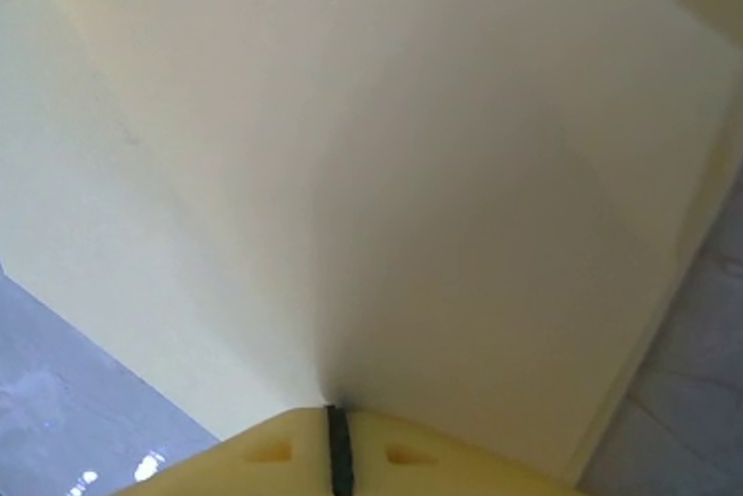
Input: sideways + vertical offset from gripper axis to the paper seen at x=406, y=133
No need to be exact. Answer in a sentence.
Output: Correction is 4 millimetres right and 46 millimetres up.
